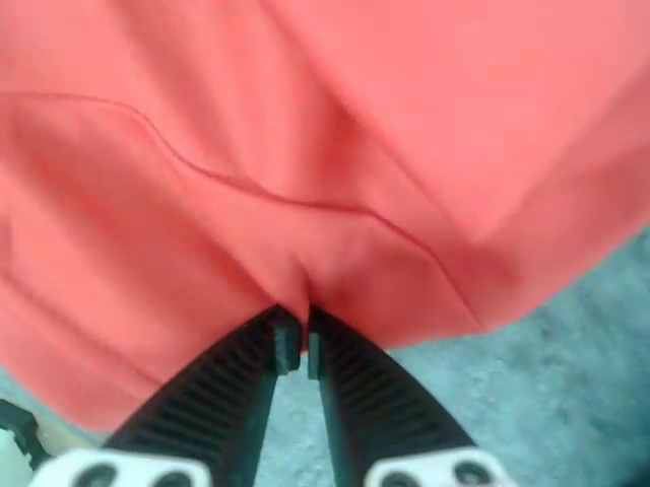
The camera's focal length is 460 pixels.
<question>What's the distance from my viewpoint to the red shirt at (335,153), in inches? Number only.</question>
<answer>3.9</answer>
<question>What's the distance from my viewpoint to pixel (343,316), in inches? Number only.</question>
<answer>4.7</answer>
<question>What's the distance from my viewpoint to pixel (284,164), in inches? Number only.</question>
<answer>4.1</answer>
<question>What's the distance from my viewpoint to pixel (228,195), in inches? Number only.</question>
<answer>4.3</answer>
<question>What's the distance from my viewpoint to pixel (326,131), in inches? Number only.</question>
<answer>3.8</answer>
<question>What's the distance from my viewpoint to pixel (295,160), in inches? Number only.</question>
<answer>4.0</answer>
